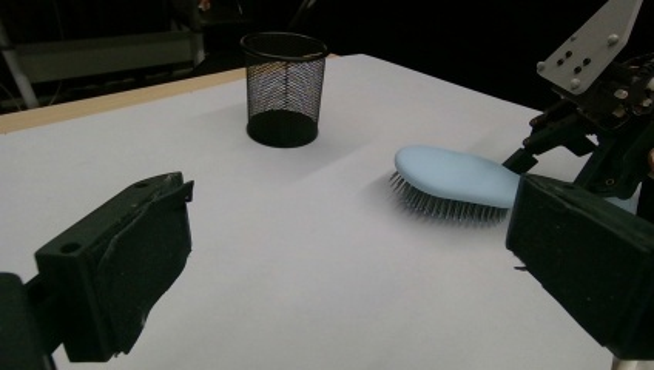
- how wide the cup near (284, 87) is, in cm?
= 7.5
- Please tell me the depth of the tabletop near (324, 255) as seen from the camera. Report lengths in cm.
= 24.9
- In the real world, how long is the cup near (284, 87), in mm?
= 126
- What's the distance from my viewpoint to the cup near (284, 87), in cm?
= 32.2
